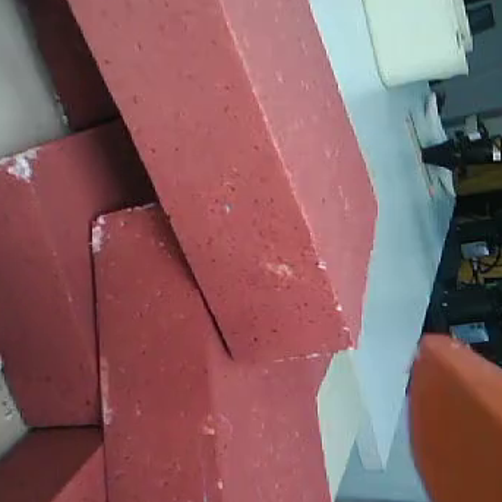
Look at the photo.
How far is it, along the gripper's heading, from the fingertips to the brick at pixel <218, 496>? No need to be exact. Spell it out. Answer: Ten centimetres
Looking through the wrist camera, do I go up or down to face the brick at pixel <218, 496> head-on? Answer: Down
